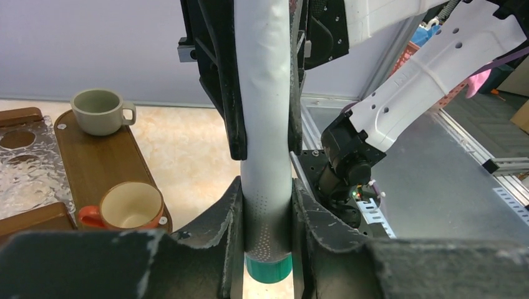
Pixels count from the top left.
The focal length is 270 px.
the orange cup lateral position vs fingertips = Left by 15.1 cm.
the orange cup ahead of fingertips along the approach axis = 5.5 cm.
